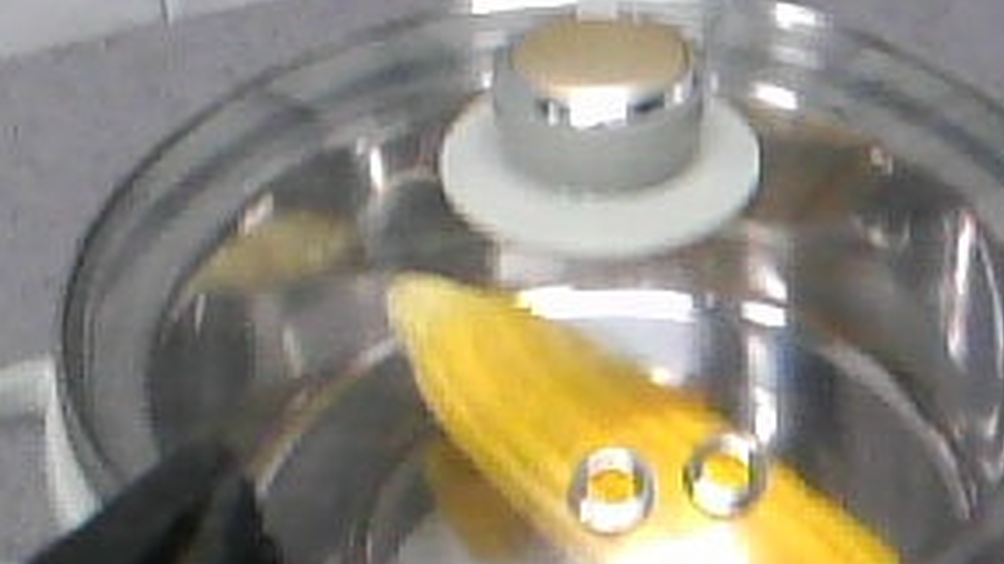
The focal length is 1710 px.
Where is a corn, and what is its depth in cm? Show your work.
Location: (617, 460)
Opposite edges: (556, 545), (672, 391)
Apparent size = sqrt((672 - 556)**2 + (545 - 391)**2) = 193 px
Real size ~ 4.8 cm
Distance from the camera = focal length * real size / apparent size = 1710 * 4.8 / 193 = 42.5 cm
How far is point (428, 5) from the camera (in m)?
0.756
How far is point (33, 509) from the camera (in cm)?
51.3
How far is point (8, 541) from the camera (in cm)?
50.3
